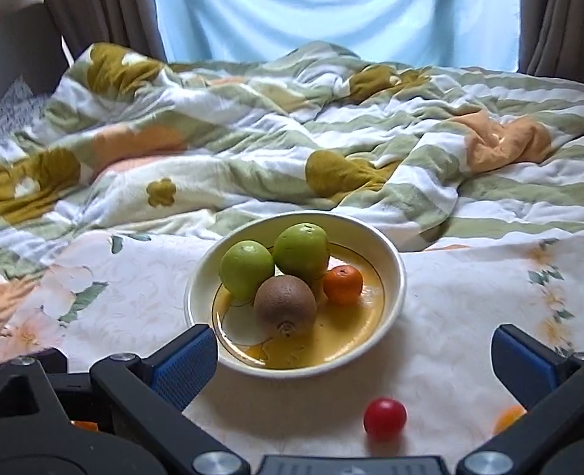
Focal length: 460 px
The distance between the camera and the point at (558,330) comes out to 34.6 cm.
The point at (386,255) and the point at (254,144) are 63.3 cm apart.
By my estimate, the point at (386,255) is 41.6 cm from the camera.
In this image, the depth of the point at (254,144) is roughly 98.7 cm.
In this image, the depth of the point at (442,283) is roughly 41.6 cm.
